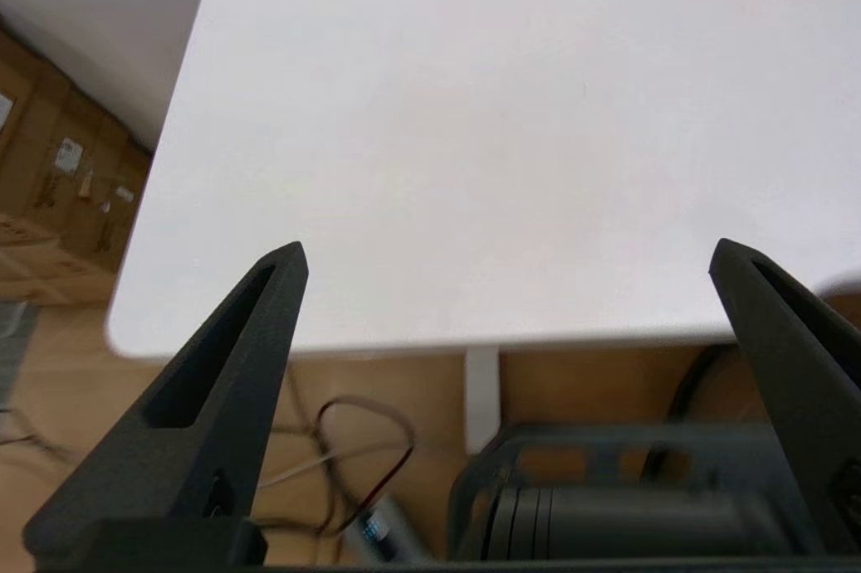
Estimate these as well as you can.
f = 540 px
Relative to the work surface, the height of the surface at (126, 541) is 23cm.
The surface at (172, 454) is 22cm above the work surface.
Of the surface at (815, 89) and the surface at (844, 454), the surface at (844, 454) is higher.
